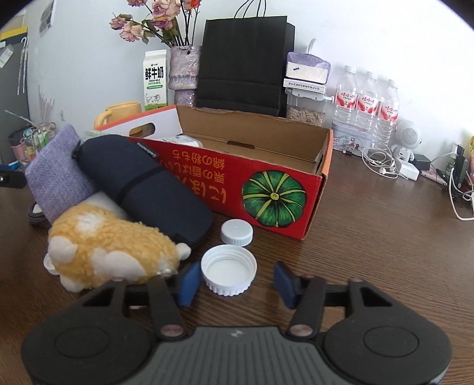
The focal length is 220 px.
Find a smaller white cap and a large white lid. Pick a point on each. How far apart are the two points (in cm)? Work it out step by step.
Smaller white cap: at (236, 232), depth ≈ 19.9 cm
Large white lid: at (227, 266), depth ≈ 15.8 cm
Gap across the image ≈ 2.3 cm
Depth gap = 19.9 - 15.8 = 4.1 cm
Straight-line distance = √(gap across the image² + depth gap²) = √(2.3² + 4.1²) = 4.7 cm
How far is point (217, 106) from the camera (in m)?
0.581
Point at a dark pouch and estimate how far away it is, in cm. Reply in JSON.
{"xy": [150, 194], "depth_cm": 16.5}
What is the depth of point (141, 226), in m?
0.143
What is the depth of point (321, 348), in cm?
4.8
